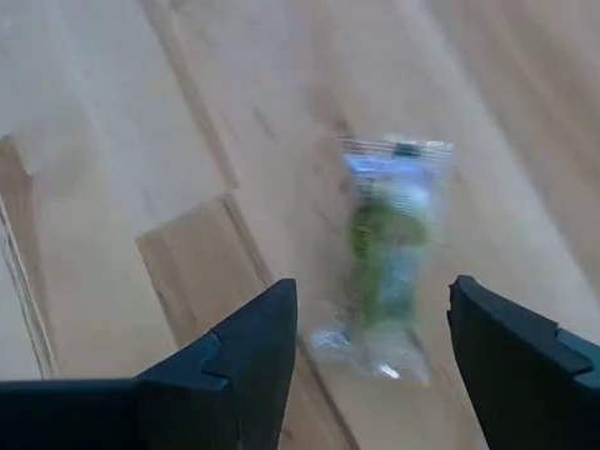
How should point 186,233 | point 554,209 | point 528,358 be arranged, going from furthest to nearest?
1. point 186,233
2. point 554,209
3. point 528,358

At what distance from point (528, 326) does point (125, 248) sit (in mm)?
135

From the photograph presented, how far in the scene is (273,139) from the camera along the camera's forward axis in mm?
148

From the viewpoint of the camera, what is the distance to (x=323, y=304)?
0.449 feet

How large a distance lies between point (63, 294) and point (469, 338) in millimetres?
143

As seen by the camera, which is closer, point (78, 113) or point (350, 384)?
point (350, 384)

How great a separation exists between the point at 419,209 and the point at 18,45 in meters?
0.174

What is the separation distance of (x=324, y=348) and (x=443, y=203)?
63 millimetres

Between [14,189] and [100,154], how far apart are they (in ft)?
0.124

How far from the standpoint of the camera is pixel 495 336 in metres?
0.075

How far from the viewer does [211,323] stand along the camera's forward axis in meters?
0.144

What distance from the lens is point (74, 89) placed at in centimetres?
16.8

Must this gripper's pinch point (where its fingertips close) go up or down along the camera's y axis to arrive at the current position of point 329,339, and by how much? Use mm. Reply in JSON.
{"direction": "down", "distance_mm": 20}

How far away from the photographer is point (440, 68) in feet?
0.453

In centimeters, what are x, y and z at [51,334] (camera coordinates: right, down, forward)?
(-9.0, 4.0, 15.7)

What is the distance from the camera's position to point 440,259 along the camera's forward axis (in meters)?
0.130

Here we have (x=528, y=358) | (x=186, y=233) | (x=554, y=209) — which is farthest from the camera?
(x=186, y=233)

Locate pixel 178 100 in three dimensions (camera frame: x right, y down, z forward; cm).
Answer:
(-4.5, -4.7, 15.8)

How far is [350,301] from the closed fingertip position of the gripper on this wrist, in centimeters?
2.9

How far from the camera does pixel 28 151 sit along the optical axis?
0.169 m

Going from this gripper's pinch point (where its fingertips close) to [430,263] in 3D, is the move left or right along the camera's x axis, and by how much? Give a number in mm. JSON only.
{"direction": "right", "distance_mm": 22}

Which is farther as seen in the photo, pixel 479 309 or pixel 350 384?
pixel 350 384

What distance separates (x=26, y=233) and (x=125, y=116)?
0.058 meters

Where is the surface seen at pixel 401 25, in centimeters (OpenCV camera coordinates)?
(3.7, -7.2, 14.3)

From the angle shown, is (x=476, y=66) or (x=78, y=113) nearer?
(x=476, y=66)

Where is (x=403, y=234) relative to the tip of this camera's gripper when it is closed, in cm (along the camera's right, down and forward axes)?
(1.4, -1.5, 2.6)

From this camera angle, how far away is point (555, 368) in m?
0.058
